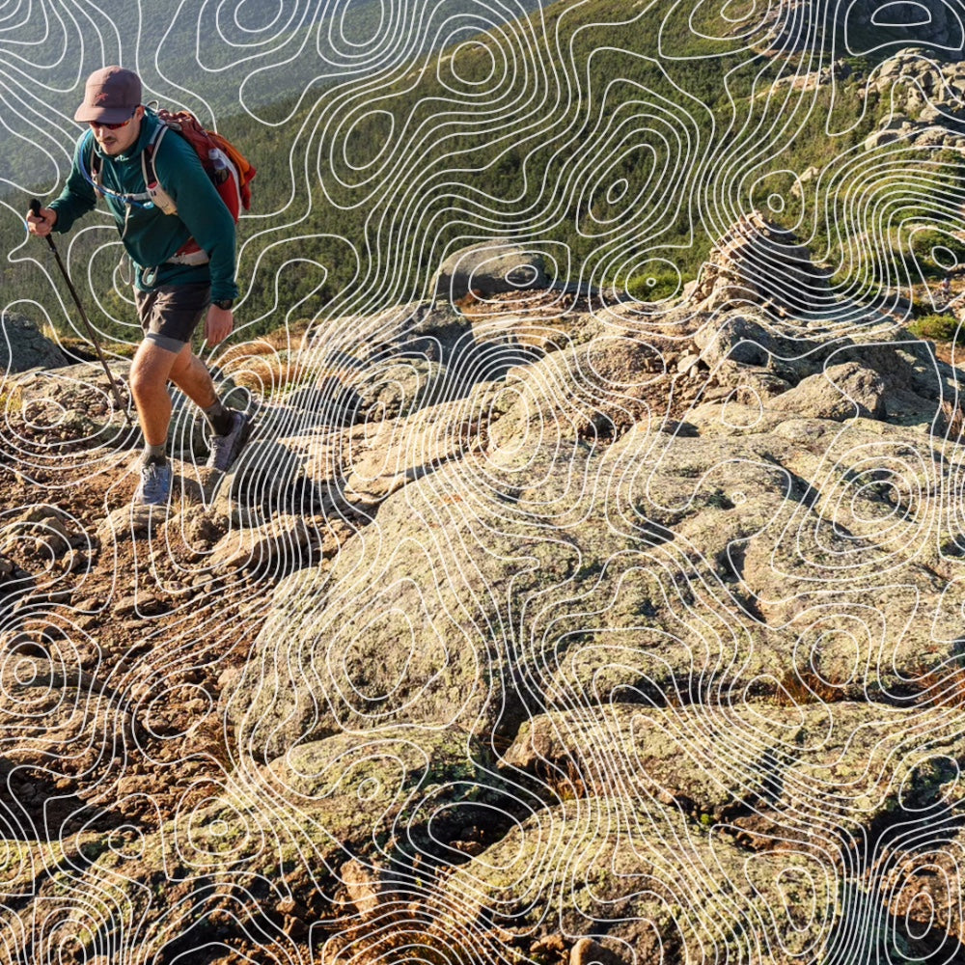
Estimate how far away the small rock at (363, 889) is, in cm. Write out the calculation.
Opposite edges: (347, 861), (373, 910)
Actual size ~ 23.5 cm
Apparent size = sqrt((373 - 347)**2 + (910 - 861)**2) = 55 px
Focal length ~ 880 px
Distance from the camera = focal length * actual size / apparent size = 880 * 23.5 / 55 = 376.0 cm
